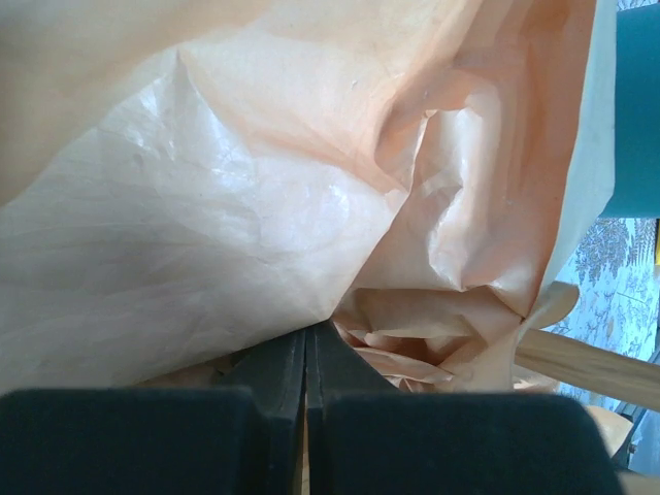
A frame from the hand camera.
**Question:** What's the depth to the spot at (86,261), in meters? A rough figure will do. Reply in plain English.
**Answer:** The spot at (86,261) is at a depth of 0.07 meters.

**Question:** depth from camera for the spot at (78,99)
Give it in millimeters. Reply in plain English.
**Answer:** The spot at (78,99) appears at a camera distance of 70 millimeters.

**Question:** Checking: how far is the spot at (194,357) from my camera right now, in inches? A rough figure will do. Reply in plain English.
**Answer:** The spot at (194,357) has a depth from the camera of 4 inches.

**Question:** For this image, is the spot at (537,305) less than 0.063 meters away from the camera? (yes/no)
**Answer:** no

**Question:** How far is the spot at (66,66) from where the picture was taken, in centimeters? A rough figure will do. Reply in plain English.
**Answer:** Seen from the camera, the spot at (66,66) lies at a depth of 7 centimeters.

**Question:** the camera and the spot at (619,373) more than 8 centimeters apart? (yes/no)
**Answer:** yes

